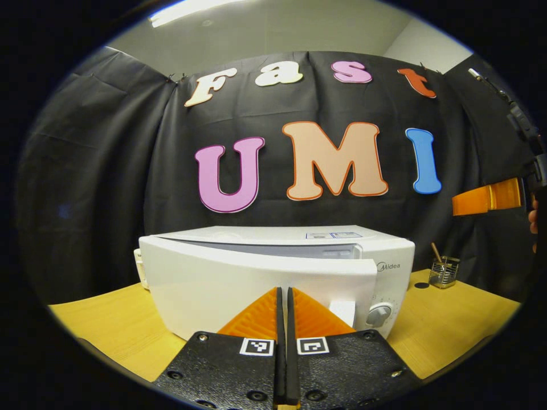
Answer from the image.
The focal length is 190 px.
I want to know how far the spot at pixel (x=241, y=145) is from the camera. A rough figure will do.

60 centimetres

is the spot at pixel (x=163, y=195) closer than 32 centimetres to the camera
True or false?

false

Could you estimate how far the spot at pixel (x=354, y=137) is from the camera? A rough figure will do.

51 centimetres

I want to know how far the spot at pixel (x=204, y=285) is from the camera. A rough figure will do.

16 centimetres

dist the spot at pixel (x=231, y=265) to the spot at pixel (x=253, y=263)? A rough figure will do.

2 centimetres

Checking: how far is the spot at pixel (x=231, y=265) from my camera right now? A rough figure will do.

15 centimetres

